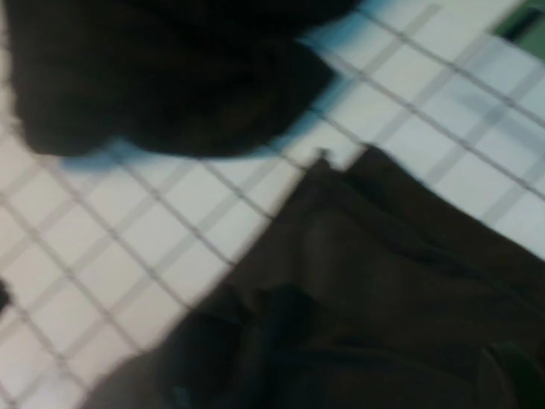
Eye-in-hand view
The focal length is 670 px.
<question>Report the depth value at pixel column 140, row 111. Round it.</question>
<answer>18 inches</answer>
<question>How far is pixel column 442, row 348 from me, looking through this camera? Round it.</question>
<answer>15 inches</answer>
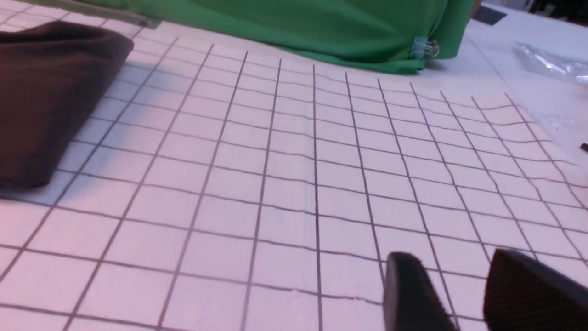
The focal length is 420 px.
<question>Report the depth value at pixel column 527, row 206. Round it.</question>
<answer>16 inches</answer>
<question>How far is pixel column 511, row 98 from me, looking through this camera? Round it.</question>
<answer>24 inches</answer>
